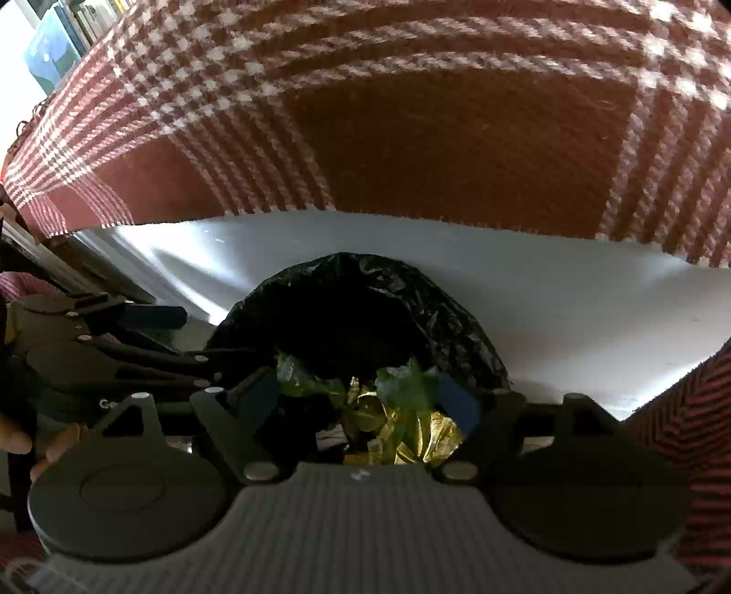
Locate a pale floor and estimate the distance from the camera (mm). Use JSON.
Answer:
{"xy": [571, 320], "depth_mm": 248}

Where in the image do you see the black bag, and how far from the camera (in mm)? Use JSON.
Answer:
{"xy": [366, 297], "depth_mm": 308}

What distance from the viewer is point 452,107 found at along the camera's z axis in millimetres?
91

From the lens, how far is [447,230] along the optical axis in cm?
22.3

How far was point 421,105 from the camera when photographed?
0.310 feet

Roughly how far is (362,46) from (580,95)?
0.065 m

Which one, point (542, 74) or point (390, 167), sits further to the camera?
point (390, 167)

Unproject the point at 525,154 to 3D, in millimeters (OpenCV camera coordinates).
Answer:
(53, -44, 95)

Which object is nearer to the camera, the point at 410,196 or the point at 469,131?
the point at 469,131

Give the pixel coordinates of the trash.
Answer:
(402, 411)

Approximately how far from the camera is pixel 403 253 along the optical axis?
0.265 m

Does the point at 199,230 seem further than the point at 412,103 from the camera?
Yes

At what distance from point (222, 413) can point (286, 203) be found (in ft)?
0.416

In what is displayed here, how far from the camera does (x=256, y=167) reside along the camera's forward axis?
156 mm

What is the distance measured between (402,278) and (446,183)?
153 mm

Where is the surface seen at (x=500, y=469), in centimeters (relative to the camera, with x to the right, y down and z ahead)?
(2.7, 3.4, 5.4)

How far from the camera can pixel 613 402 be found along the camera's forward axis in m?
0.334

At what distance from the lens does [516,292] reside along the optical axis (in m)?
0.250

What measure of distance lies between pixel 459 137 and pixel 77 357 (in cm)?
17.6

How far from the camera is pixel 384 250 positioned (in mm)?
273
